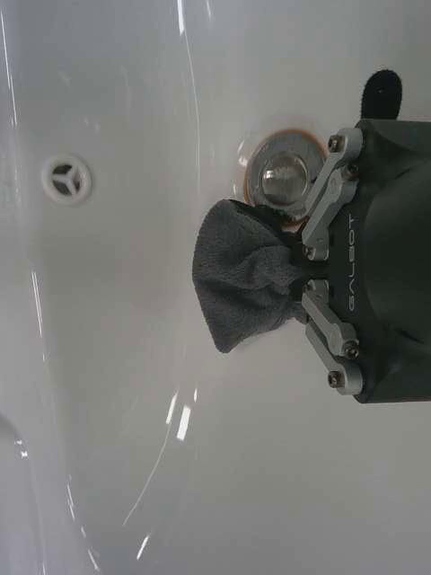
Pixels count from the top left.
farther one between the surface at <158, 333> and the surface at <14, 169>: The surface at <158, 333>.
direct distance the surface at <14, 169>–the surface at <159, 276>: 10.6 centimetres.
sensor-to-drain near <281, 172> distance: 22.2 centimetres.
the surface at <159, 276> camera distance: 24.6 centimetres.
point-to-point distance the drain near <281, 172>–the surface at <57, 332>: 17.3 centimetres.
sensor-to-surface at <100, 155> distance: 21.1 centimetres.
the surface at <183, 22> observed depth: 21.8 centimetres.
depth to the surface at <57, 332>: 21.7 centimetres.
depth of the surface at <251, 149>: 23.1 centimetres.
